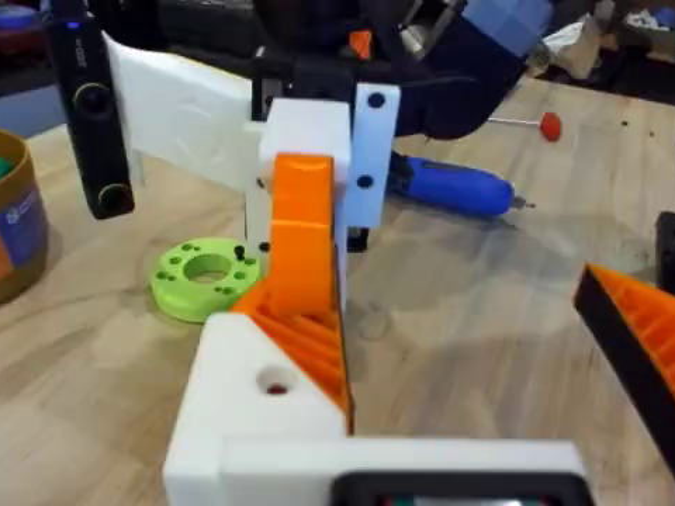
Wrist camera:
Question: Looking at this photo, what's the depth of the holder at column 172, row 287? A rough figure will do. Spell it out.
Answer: Thirty-nine centimetres.

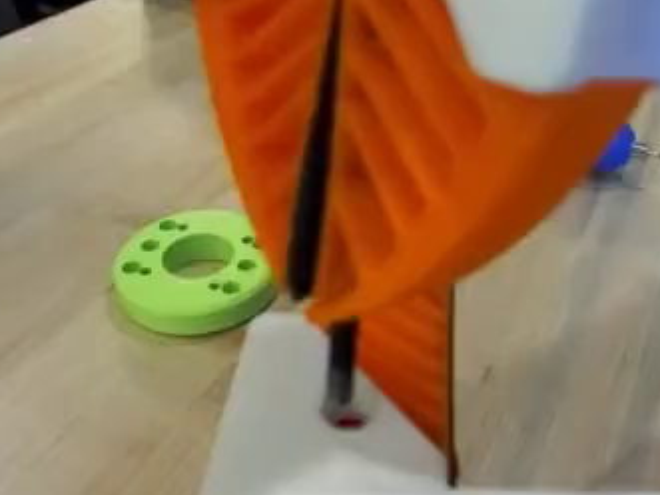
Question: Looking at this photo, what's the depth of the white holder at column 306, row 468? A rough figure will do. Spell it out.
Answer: Twelve centimetres.

